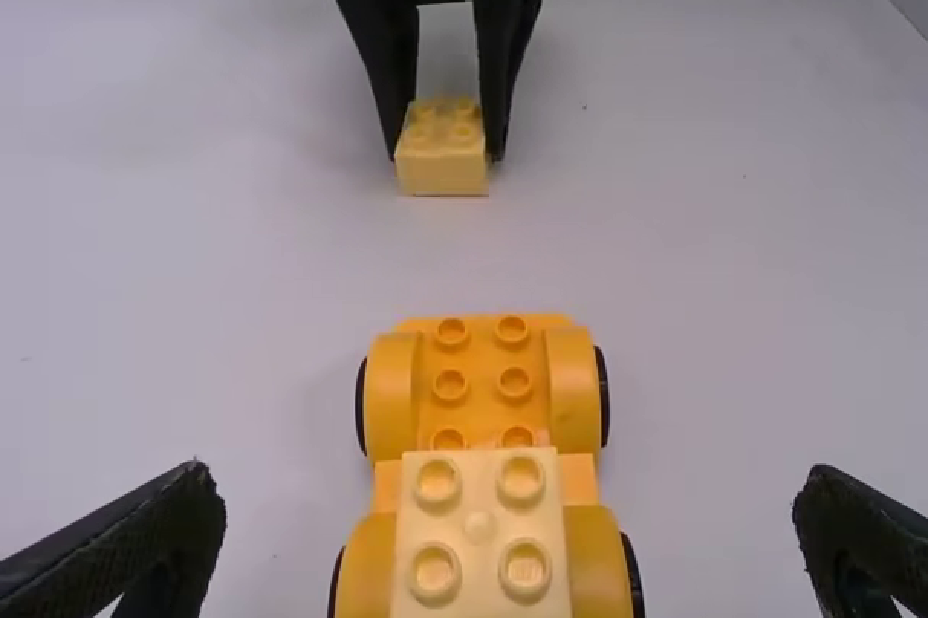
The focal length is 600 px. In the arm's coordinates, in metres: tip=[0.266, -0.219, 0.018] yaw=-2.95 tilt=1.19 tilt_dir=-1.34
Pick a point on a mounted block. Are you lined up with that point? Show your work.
Mounted block: at (482, 560)
Spot straight below the gripper: (514, 542)
Error right in the image ≈ -0.007 m
Error up in the image ≈ -0.003 m
Image right, in the arm's axes = (cos(yaw), sin(yaw)) = (cos(-2.95), sin(-2.95)) = (-0.982, -0.190)
Image up, in the arm's axes = (-sin(yaw), cos(yaw)) = (0.190, -0.982)
Move = error right * image right + error up * image up = -0.007 * (-0.982, -0.190) + (-0.003) * (0.190, -0.982) = (0.006, 0.004) m
New position = tip + move = (0.266, -0.219) + (0.006, 0.004) = (0.272, -0.215) m
Length of the move = sqrt(0.006^2 + 0.004^2) = 0.007 m
Lined up (within 0.02 m)? 0.007 < 0.02, so yes
